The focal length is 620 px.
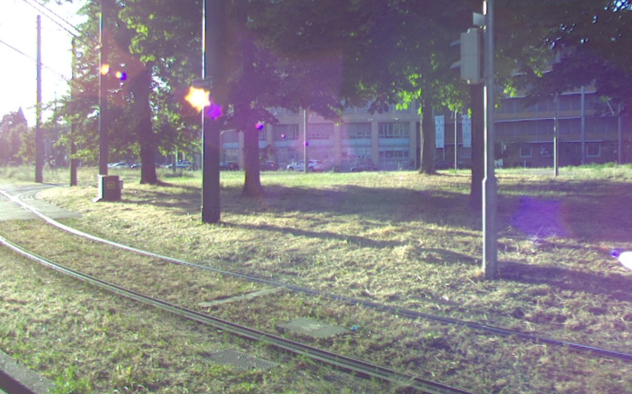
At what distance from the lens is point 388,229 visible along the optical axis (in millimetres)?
10259

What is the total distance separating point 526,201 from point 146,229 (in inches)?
339

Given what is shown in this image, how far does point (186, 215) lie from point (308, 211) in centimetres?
334

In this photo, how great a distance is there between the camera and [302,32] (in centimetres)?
1485

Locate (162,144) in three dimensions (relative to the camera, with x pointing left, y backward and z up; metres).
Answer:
(6.49, -26.63, 2.18)

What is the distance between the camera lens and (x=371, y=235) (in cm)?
1000

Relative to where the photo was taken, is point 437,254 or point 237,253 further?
point 237,253

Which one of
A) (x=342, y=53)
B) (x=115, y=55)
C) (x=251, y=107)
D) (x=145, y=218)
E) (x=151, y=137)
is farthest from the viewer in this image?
(x=151, y=137)

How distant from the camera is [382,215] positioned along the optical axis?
12593 millimetres

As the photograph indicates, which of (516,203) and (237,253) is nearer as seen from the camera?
(237,253)

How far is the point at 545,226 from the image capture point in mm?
9569

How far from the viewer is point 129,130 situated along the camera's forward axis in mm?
24556

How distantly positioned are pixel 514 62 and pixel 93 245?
9.09m

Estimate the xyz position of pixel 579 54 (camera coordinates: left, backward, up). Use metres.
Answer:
(-4.32, -9.76, 2.27)

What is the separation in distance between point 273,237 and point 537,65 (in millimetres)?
17692

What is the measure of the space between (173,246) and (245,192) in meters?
10.8

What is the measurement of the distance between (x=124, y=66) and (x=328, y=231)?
16.0 m

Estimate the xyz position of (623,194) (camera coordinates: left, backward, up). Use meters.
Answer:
(-7.10, -13.91, 0.04)

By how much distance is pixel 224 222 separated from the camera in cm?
1365

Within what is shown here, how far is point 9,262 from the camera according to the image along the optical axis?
10.0m

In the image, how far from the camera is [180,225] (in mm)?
13531

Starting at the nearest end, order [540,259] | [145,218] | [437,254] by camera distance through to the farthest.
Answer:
[540,259] → [437,254] → [145,218]

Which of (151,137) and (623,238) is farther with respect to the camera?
(151,137)
